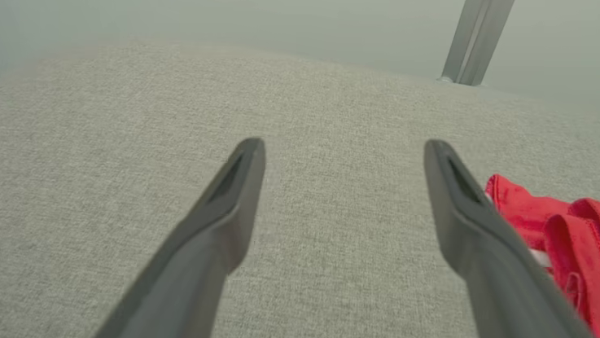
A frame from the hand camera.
Depth estimate for the spot at (279, 295), please. Measure in inches. -> About 8in
Please determine whether the spot at (71, 27) is closer to the camera than the spot at (425, 248). -> Nope
Is the spot at (495, 13) farther from the camera than the spot at (342, 223)? -> Yep
